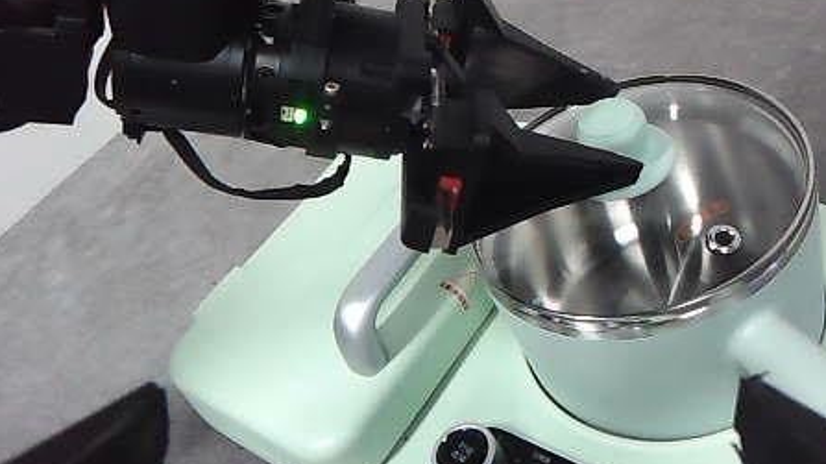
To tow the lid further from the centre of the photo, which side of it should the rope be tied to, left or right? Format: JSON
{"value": "right"}
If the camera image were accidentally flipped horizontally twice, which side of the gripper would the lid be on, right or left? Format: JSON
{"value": "right"}
